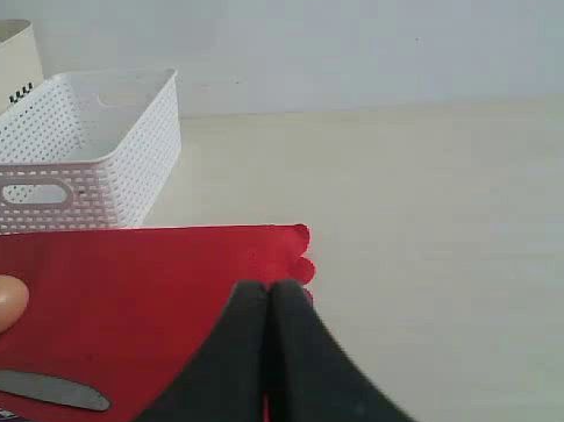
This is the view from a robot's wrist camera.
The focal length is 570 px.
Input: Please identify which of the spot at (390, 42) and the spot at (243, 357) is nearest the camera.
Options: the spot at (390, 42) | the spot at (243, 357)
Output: the spot at (243, 357)
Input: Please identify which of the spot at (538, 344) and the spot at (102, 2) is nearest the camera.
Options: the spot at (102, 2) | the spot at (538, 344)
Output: the spot at (538, 344)
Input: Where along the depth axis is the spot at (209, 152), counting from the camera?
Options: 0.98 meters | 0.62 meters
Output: 0.62 meters
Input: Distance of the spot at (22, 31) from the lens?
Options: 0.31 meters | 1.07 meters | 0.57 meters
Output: 0.57 meters
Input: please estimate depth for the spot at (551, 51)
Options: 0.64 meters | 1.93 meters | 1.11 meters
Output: 0.64 meters
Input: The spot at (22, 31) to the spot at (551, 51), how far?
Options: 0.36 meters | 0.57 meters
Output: 0.57 meters
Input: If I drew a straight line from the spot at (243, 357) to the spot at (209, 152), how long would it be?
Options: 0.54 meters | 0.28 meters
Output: 0.54 meters
